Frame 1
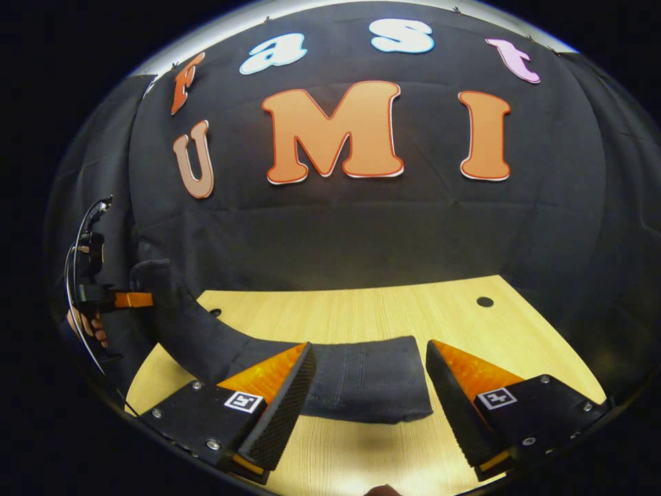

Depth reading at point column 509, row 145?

40.0 cm.

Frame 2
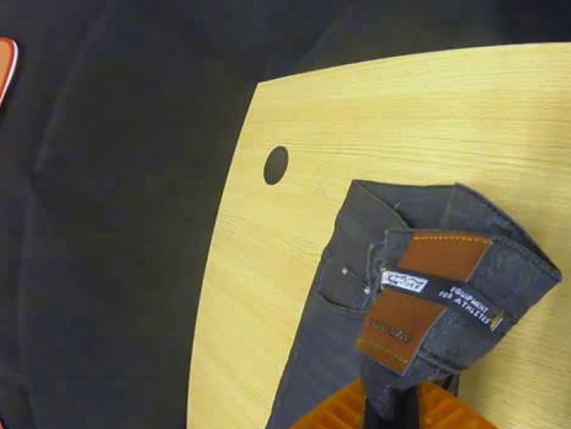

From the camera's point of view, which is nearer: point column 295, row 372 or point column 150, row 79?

Point column 295, row 372.

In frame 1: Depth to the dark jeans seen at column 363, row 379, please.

33.4 cm.

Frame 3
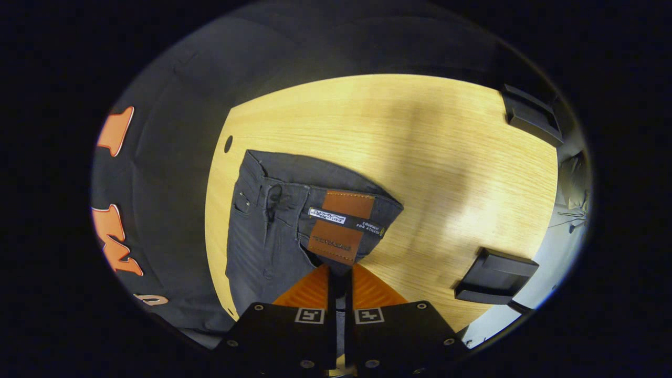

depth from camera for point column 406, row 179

15.6 cm.

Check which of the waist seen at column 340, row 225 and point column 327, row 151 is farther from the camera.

Point column 327, row 151.

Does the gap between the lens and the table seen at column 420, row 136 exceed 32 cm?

Nope.

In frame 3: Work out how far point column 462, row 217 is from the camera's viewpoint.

12.4 cm.

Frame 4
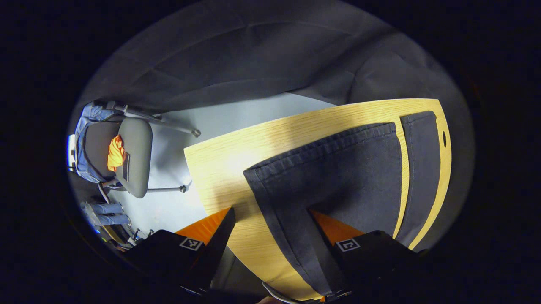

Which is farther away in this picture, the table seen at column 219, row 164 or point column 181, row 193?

Point column 181, row 193.

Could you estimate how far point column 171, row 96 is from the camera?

62.1 cm.

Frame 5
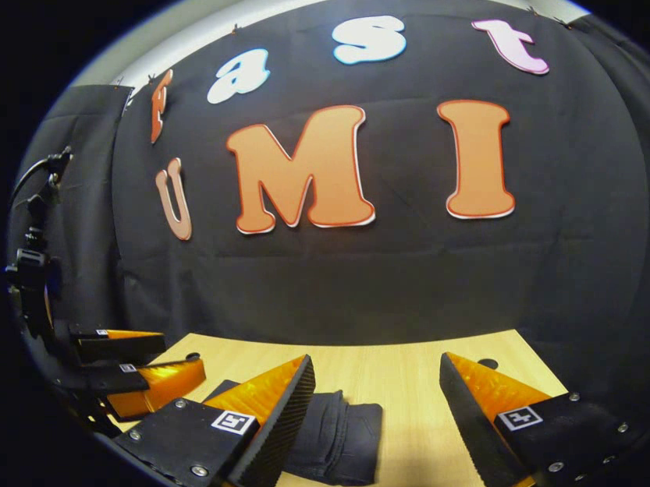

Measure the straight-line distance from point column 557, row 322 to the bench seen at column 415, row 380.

46.7 cm.

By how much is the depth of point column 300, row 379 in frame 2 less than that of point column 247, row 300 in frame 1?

33.3 cm.

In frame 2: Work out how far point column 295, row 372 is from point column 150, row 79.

46.4 cm.

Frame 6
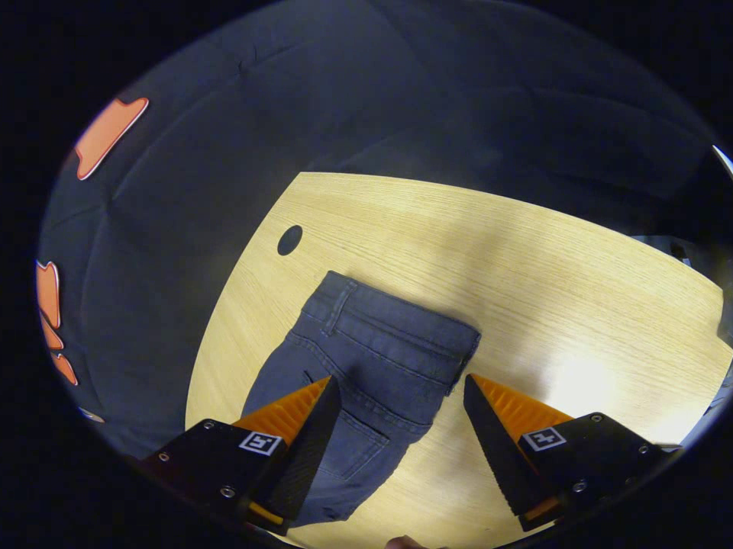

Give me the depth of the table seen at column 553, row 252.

16.6 cm.

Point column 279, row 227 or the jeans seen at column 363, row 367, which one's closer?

The jeans seen at column 363, row 367.

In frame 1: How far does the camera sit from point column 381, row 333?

47.8 cm.

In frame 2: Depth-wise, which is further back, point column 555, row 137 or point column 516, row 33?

Point column 516, row 33.

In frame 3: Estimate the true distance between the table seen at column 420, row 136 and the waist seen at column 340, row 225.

12.7 cm.

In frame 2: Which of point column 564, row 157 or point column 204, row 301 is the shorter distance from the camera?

Point column 564, row 157.

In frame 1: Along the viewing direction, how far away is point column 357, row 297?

65.0 cm.

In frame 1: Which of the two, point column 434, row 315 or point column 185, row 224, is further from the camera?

Point column 185, row 224.

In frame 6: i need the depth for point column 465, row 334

17.0 cm.

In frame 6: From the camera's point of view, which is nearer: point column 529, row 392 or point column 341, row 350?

Point column 529, row 392.

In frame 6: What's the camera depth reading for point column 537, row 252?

17.5 cm.

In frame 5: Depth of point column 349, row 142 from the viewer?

51.2 cm.

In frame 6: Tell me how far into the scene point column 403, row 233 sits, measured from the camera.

25.6 cm.

